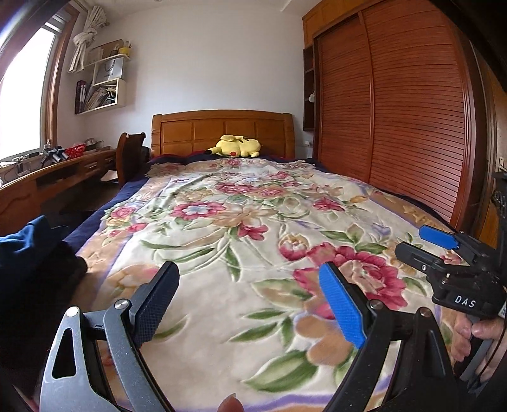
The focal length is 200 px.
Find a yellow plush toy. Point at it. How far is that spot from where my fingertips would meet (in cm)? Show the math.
Where the fingertips would meet: at (247, 264), depth ~ 13.1 cm
Yellow plush toy: at (231, 146), depth ~ 159.0 cm
Forward = object depth - fingertip depth = 159.0 - 13.1 = 145.9 cm
Right of the fingertips ~ -14.0 cm
Down from the fingertips ~ -59.7 cm
Distance = sqrt(forward**2 + right**2 + down**2) = sqrt(145.9**2 + (-14.0)**2 + (-59.7)**2) = 158.3 cm
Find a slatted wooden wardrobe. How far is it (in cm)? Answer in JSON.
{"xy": [400, 123], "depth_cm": 74.1}
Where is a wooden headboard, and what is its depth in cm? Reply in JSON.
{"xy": [183, 133], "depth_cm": 165.7}
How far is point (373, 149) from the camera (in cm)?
99.6
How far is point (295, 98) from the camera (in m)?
1.829
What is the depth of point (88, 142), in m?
1.398
